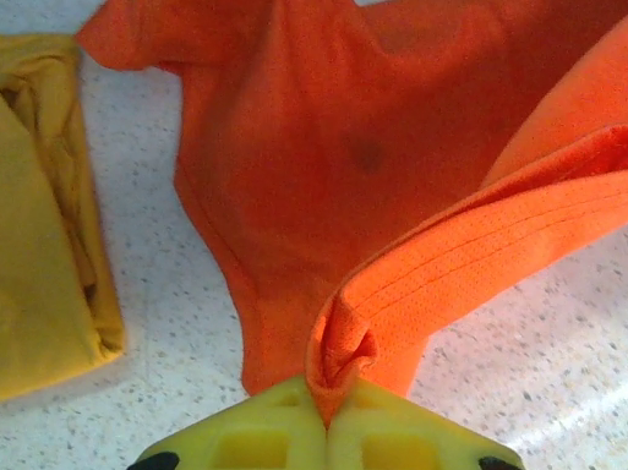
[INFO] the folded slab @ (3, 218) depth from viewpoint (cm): 30.6
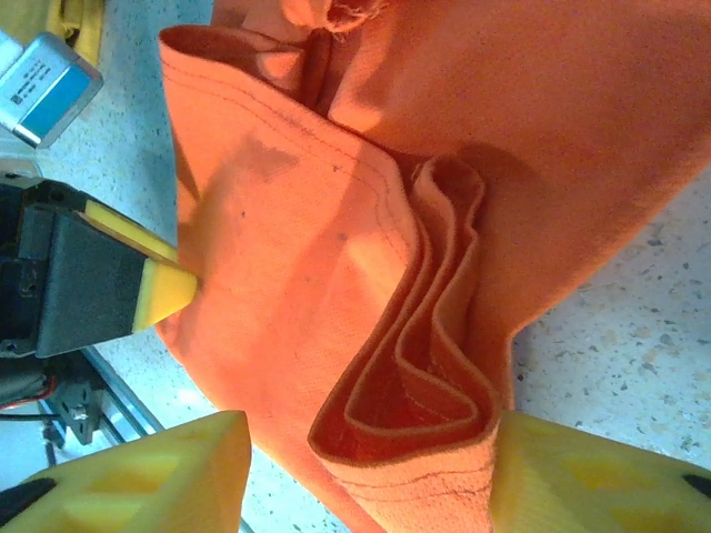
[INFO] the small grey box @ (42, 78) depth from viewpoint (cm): 17.0
